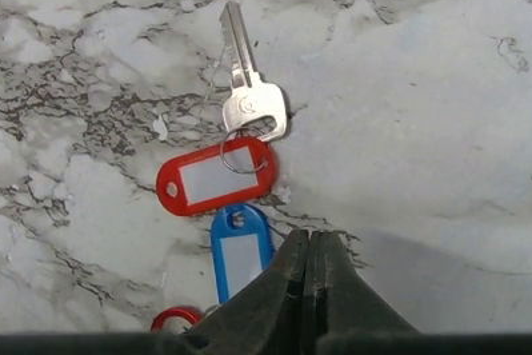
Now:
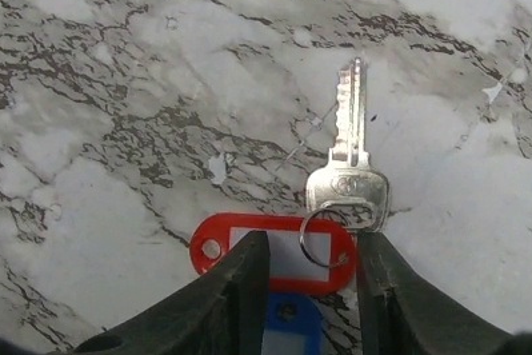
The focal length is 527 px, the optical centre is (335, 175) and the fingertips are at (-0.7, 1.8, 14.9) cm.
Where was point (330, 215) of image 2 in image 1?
[244, 132]
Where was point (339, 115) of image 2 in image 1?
[229, 52]
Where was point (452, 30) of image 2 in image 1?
out of view
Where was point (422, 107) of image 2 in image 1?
[290, 19]
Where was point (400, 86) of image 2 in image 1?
[268, 9]
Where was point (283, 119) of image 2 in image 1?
[192, 72]
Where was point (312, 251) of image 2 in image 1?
[238, 165]
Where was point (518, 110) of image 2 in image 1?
out of view
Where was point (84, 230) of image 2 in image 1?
[91, 206]
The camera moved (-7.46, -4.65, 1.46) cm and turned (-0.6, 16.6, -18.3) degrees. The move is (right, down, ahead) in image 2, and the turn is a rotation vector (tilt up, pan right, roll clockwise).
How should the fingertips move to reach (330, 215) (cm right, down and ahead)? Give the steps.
In image 1: (244, 132)
Lens distortion: small
Without the rotation = (244, 132) rotated by (0.6, -16.6, 18.3) degrees = (98, 67)
Disparity in x = 98 - 330 = -232 px
Pixels from centre = 98 - 335 = -237 px
Depth = (focal length * move right - pixels from centre * move ahead) / disparity = (527 * (-7.46) - (-237) * 1.46) / (-232) = (-3931.42 - (-346.02)) / (-232) = -3585.4 / (-232) = 15.5 cm
Right of the camera = (x - centre x) * depth / focal length = (330 - 335) * 15.5 / 527 = -0.1 cm
Down from the camera = (y - centre y) * depth / focal length = (215 - 175) * 15.5 / 527 = 1.2 cm
From the fingertips = (right, down, depth) - fingertips = (-0.1, 1.2, 15.5) - (-0.7, 1.8, 14.9) = (0.6, -0.6, 0.6) cm
Between the fingers? maybe
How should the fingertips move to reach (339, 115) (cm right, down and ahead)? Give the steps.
In image 1: (229, 52)
Lens distortion: small
Without the rotation = (229, 52) rotated by (0.6, -16.6, 18.3) degrees = (110, -22)
Disparity in x = 110 - 339 = -229 px
Pixels from centre = 110 - 335 = -225 px
Depth = (focal length * move right - pixels from centre * move ahead) / disparity = (527 * (-7.46) - (-225) * 1.46) / (-229) = (-3931.42 - (-328.5)) / (-229) = -3602.92 / (-229) = 15.7 cm
Right of the camera = (x - centre x) * depth / focal length = (339 - 335) * 15.7 / 527 = 0.1 cm
Down from the camera = (y - centre y) * depth / focal length = (115 - 175) * 15.7 / 527 = -1.8 cm
From the fingertips = (right, down, depth) - fingertips = (0.1, -1.8, 15.7) - (-0.7, 1.8, 14.9) = (0.8, -3.6, 0.8) cm
Between the fingers? no
